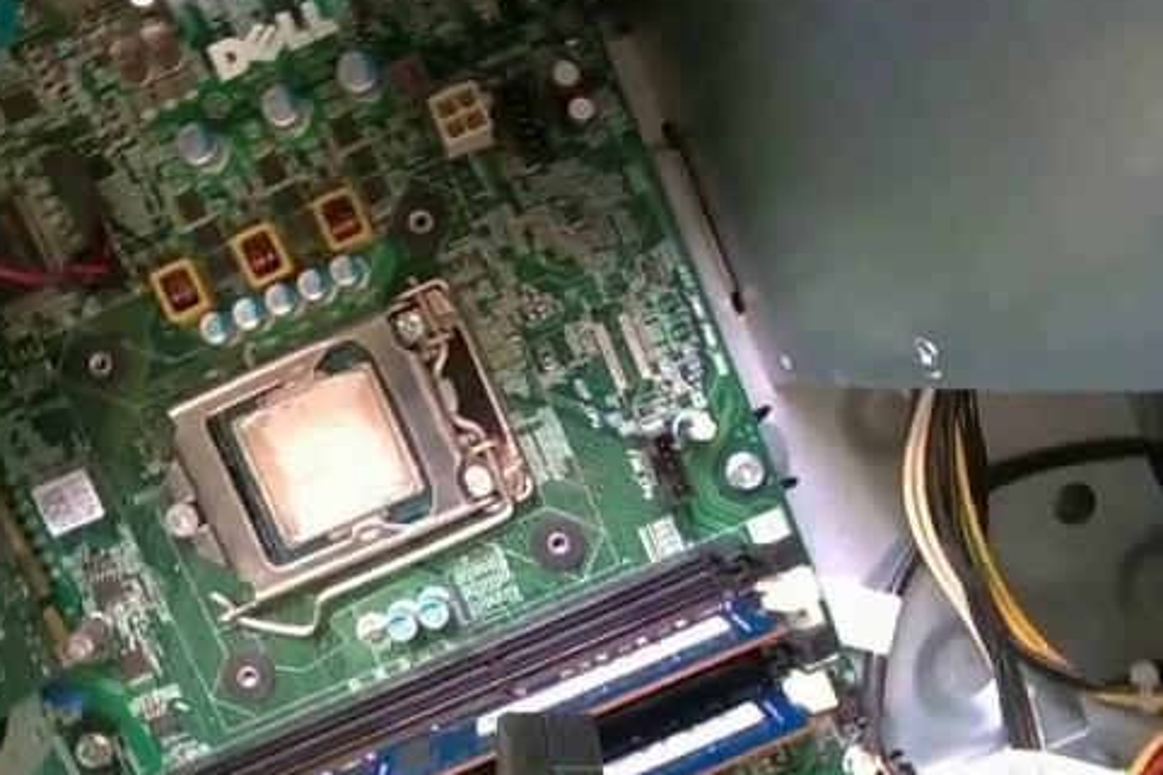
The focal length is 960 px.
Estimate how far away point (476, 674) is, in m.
0.207
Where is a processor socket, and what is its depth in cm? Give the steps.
Pixel: (358, 455)
Endpoints: (200, 530), (491, 389)
Size in pixels = sqrt((491 - 200)^2 + (530 - 389)^2) = 323 px
Real size: about 7.0 cm
Distance from the camera = focal length * real size / size in pixels = 960 * 7.0 / 323 = 20.8 cm
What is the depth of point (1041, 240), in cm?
10.4
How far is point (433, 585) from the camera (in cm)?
21.0
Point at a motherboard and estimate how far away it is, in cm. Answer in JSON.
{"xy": [223, 406], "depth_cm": 20.0}
